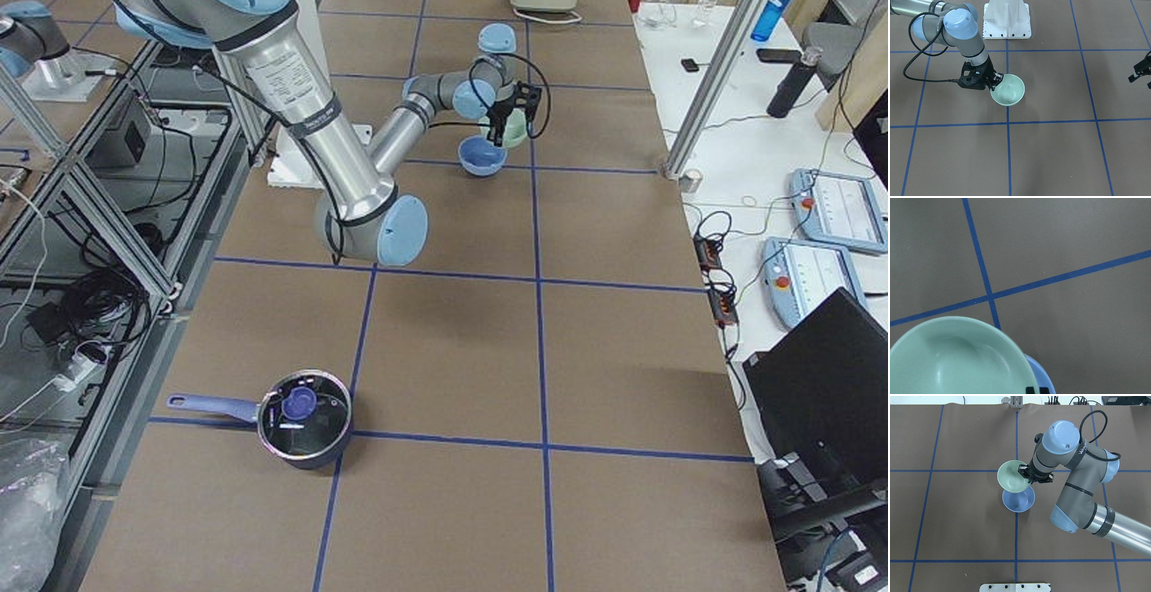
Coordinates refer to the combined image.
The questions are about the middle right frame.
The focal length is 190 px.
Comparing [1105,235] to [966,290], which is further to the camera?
[966,290]

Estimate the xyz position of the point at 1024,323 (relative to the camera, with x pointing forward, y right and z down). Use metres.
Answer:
(0.291, 0.006, 0.044)

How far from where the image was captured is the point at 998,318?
29.9 centimetres

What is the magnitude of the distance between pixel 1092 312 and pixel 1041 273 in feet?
0.309

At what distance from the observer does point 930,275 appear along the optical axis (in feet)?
1.070

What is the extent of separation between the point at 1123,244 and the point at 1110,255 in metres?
0.025

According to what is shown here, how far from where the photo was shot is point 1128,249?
266mm

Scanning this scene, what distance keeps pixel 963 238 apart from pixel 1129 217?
257 mm

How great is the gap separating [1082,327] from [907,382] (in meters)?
0.221

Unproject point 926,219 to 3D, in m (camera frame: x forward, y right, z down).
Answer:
(0.332, -0.165, -0.134)

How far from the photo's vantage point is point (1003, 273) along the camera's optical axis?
0.300m

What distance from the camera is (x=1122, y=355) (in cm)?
26.3

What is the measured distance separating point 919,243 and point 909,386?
0.821 feet

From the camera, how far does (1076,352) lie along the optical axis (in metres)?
0.275

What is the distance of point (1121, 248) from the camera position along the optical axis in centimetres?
26.8

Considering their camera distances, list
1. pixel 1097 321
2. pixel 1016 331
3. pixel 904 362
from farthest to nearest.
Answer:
pixel 1016 331
pixel 1097 321
pixel 904 362

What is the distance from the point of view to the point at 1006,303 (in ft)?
0.976

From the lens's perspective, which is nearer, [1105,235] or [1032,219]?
[1105,235]

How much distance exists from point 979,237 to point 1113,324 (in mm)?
247

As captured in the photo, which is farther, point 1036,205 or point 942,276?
point 942,276

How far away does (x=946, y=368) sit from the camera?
0.605ft

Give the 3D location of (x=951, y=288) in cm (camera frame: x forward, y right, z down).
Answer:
(31.7, -11.7, -1.2)

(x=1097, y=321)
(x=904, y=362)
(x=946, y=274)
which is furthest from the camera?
(x=946, y=274)
